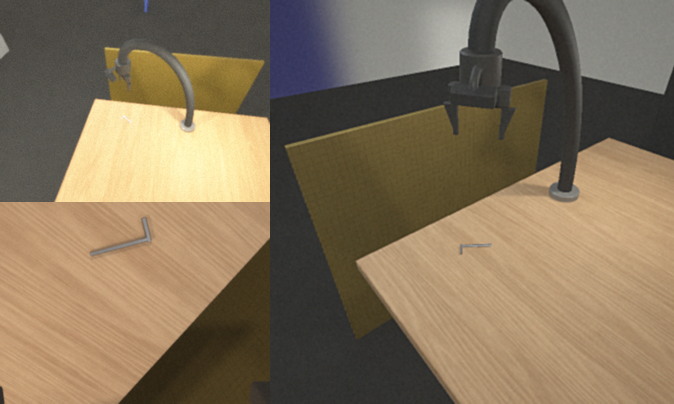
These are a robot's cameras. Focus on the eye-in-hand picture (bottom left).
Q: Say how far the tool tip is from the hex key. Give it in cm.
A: 29.1 centimetres.
